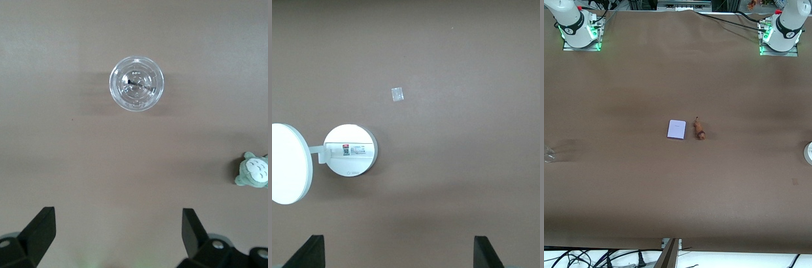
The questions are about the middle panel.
[request] If I'm looking through this camera, how far away is the stand at (350, 149) (cm)?
[reply] About 56.8 cm from the camera.
[request] What would it take, sideways and vertically, for the arm to point at the stand at (350, 149) (cm)?
[reply] Adjust 13.8 cm left and 1.9 cm up.
